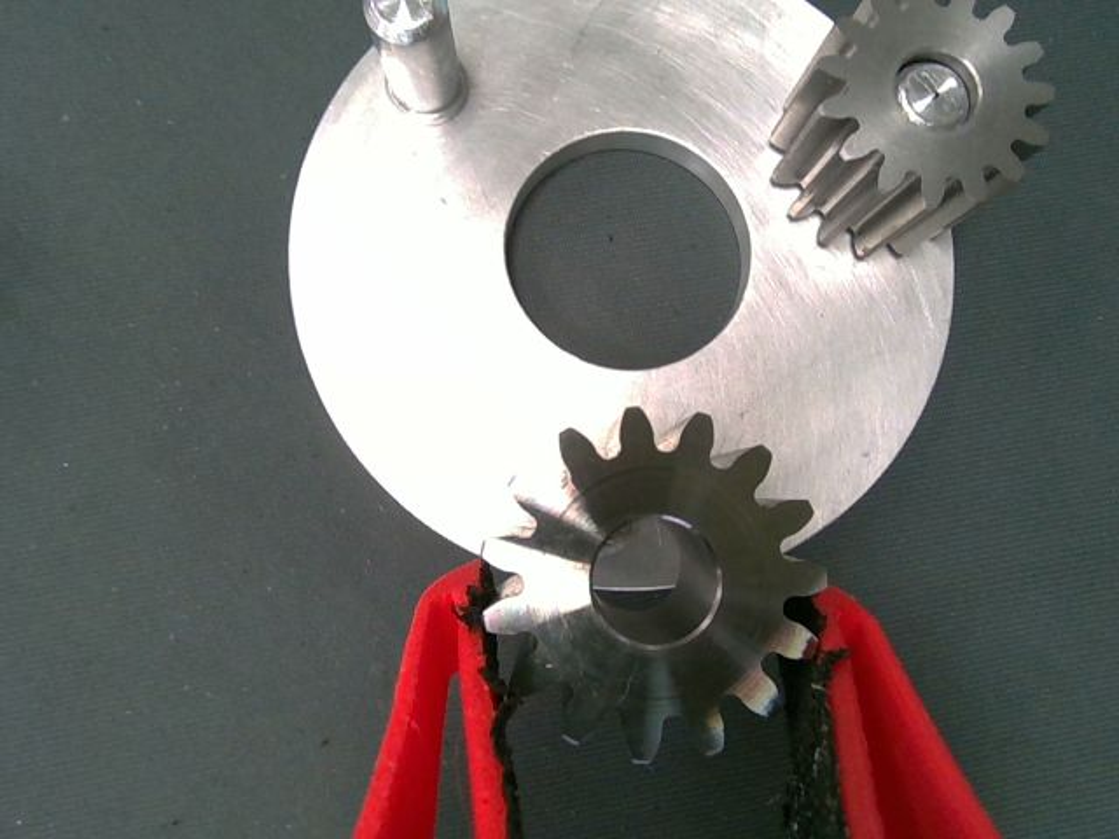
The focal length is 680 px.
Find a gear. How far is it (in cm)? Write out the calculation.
Pixel: (651, 663)
Edge pixels: (564, 720), (753, 449)
Size in the image = √((753 − 564)² + (720 − 449)²) = 330 px
Actual size ≈ 4.0 cm
Distance = focal length × actual size ÷ size in the image = 680 × 4.0 ÷ 330 = 8.2 cm
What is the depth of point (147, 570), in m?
0.131
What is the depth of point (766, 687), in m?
0.080
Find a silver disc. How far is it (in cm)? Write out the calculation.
Pixel: (448, 394)
Edge pixels: (292, 275), (952, 275)
Size in the image = 952 − 292 = 660 px
Actual size ≈ 13.1 cm
Distance = focal length × actual size ÷ size in the image = 680 × 13.1 ÷ 660 = 13.5 cm
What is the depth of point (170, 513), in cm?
13.2
